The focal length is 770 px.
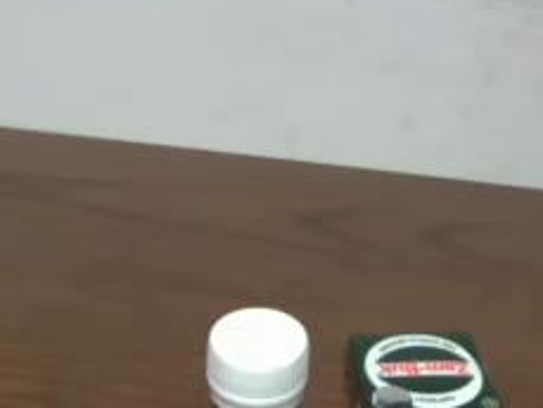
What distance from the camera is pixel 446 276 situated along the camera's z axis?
1.561 ft

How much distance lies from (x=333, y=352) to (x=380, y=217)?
165 mm

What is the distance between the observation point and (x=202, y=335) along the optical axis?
16.28 inches

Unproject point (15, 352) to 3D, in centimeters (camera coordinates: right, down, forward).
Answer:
(-12.6, 7.5, 39.7)

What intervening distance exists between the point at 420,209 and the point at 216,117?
17.7 cm

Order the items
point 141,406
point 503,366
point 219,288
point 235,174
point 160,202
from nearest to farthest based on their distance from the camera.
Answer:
point 141,406 < point 503,366 < point 219,288 < point 160,202 < point 235,174

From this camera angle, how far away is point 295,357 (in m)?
0.221

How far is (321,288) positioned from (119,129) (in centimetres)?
25.8

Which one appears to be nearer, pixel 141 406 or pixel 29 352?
pixel 141 406

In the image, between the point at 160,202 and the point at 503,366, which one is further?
the point at 160,202

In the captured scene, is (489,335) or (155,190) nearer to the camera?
(489,335)

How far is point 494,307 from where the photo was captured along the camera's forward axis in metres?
0.446

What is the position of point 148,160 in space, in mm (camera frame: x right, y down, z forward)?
(-92, -32, 618)

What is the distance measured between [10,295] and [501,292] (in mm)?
285

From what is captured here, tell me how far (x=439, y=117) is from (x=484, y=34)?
69 mm

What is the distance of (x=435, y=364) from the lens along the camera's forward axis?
352 millimetres

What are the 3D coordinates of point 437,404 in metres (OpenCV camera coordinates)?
(0.074, 0.089, 0.329)

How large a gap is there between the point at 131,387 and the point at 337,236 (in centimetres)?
19.5

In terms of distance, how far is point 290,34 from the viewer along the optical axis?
0.580 meters

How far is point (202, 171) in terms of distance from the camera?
600 mm

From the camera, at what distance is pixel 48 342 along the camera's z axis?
1.325 feet

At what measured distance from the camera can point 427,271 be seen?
18.93 inches

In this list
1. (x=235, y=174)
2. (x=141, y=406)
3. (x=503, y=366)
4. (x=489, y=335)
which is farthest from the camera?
(x=235, y=174)
